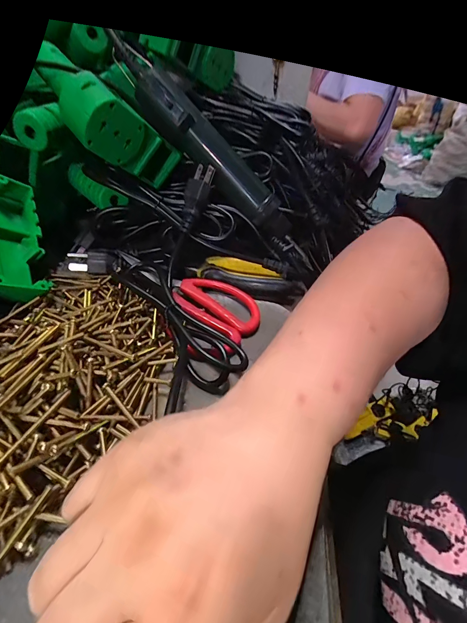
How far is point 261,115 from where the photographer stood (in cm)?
35.8

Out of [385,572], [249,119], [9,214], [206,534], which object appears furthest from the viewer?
[249,119]

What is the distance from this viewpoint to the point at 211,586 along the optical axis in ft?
0.31

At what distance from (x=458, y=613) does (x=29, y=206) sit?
41.7cm

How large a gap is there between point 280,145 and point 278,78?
0.553ft

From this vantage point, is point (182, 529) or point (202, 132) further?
point (202, 132)

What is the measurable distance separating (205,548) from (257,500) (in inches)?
0.91

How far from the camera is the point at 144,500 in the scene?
0.11 m

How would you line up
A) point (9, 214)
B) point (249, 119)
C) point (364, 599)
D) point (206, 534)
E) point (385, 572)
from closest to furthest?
point (206, 534) → point (385, 572) → point (364, 599) → point (9, 214) → point (249, 119)

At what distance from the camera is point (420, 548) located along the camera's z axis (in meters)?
0.15

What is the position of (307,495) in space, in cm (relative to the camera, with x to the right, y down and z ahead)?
(2.9, 7.2, 12.1)

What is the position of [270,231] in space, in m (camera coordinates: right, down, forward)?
(0.042, -0.092, 0.358)

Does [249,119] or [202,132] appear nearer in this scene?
[202,132]

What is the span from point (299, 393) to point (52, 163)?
39.4 centimetres

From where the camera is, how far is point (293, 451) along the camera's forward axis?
4.93 inches

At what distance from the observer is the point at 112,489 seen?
11.9cm

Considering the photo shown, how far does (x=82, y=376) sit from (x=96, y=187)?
0.20 meters

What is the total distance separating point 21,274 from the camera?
0.966 feet

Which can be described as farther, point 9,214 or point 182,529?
point 9,214

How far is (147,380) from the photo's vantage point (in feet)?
0.76

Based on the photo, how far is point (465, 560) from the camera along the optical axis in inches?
5.40

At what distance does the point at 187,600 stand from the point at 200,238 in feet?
0.92

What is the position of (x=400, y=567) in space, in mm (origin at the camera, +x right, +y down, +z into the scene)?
(86, 131, 159)
